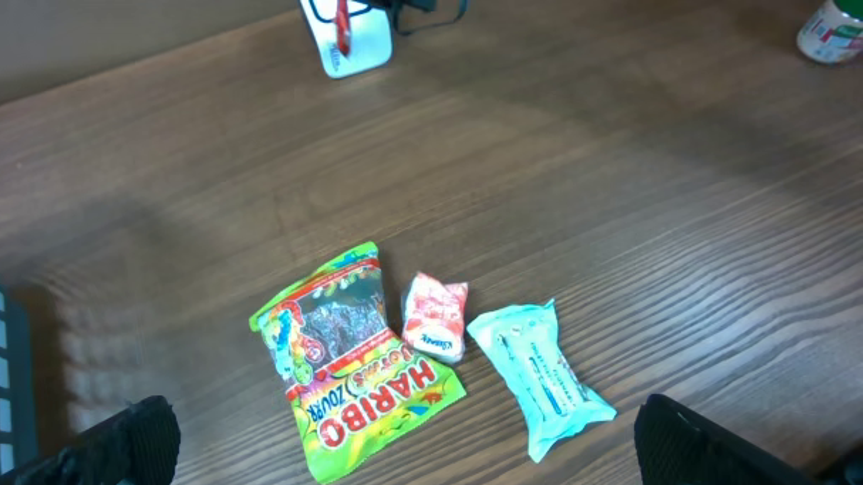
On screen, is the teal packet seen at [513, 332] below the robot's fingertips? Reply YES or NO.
NO.

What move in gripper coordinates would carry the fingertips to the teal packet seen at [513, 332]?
Go 3.6 in to the right, 6.4 in down and 10.3 in forward.

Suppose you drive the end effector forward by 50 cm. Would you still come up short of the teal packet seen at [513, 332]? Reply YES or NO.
NO

